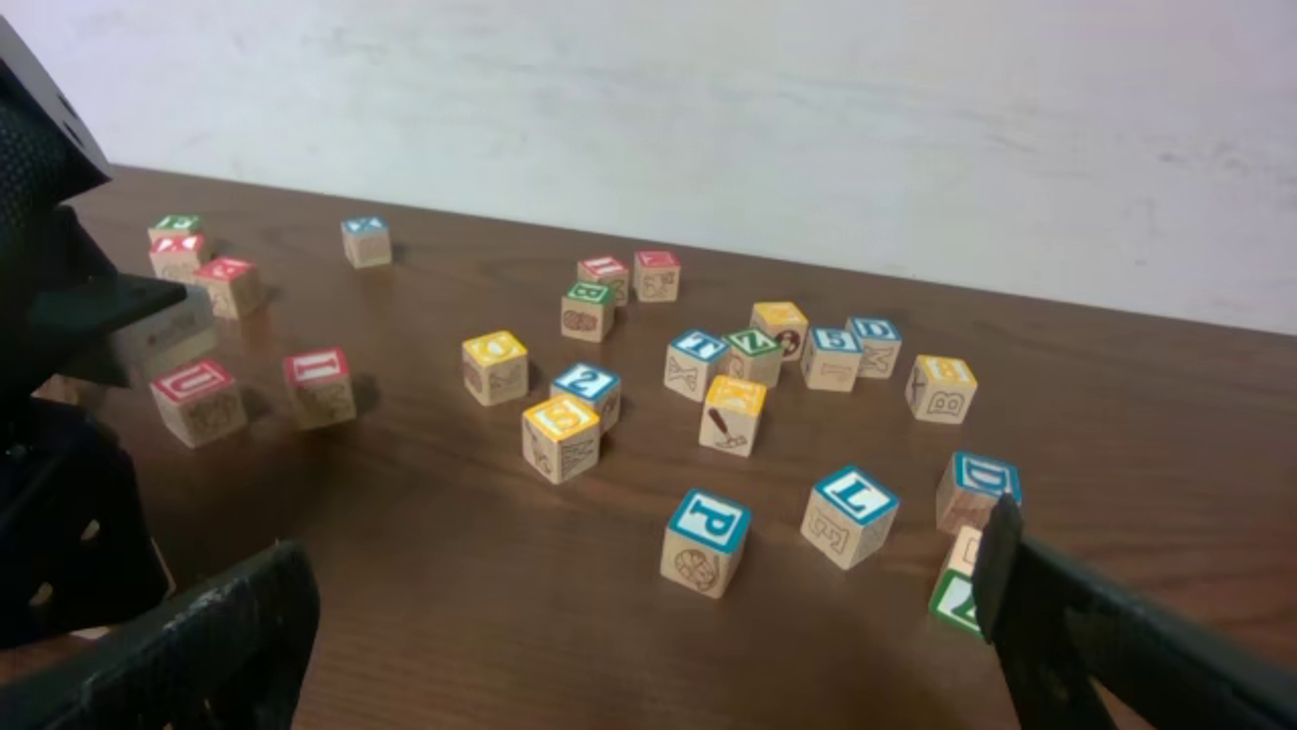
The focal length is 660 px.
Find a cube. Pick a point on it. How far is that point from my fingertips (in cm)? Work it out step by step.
Where the fingertips would meet: at (640, 603), depth ~ 9.5 cm
Cube: at (704, 540), depth ~ 27.9 cm
Forward = object depth - fingertip depth = 27.9 - 9.5 = 18.4 cm
Right of the fingertips ~ 2.7 cm
Down from the fingertips ~ 4.1 cm
Distance = sqrt(forward**2 + right**2 + down**2) = sqrt(18.4**2 + 2.7**2 + 4.1**2) = 19.0 cm
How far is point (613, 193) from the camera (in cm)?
60.9
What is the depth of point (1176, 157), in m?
0.51
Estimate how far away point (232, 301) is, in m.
0.44
